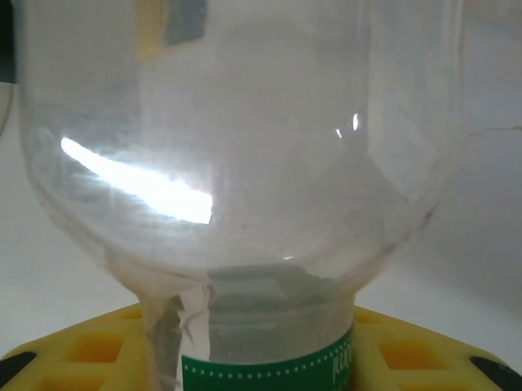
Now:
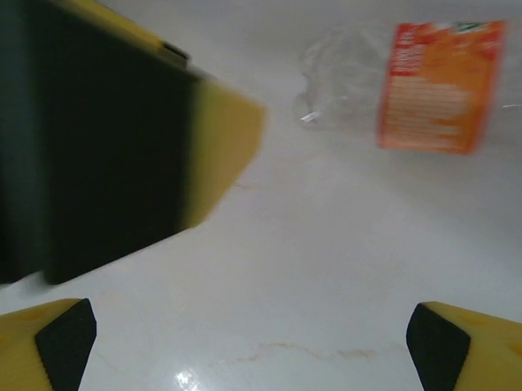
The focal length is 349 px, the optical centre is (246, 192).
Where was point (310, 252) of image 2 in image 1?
[306, 152]
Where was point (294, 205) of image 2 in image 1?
[281, 125]
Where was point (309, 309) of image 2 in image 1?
[319, 192]
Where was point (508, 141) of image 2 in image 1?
[422, 42]
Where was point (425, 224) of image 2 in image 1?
[386, 106]
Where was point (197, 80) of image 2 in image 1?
moved
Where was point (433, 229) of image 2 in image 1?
[393, 107]
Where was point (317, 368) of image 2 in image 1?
[340, 231]
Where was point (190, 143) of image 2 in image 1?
out of view
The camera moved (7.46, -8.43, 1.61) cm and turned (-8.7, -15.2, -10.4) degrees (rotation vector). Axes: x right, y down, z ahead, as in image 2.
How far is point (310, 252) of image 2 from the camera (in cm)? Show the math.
Same point in image 1: (306, 152)
Lens distortion: small
With the camera's turn undone = (306, 152) rotated by (8.7, 15.2, 10.4) degrees = (424, 113)
Shift in y = 113 − 252 = -139 px
Pixels from centre = 113 − 192 = -79 px
Depth = (focal length × move down − pixels from centre × move ahead) / shift = (349 × (-8.43) − (-79) × 1.61) / (-139) = (-2942.07 − (-127.19)) / (-139) = -2814.88 / (-139) = 20.3 cm
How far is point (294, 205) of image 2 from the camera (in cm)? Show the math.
Same point in image 1: (281, 125)
Lens distortion: small
With the camera's turn undone = (281, 125) rotated by (8.7, 15.2, 10.4) degrees = (401, 78)
Shift in y = 78 − 205 = -127 px
Pixels from centre = 78 − 192 = -114 px
Depth = (focal length × move down − pixels from centre × move ahead) / shift = (349 × (-8.43) − (-114) × 1.61) / (-127) = (-2942.07 − (-183.54)) / (-127) = -2758.53 / (-127) = 21.7 cm
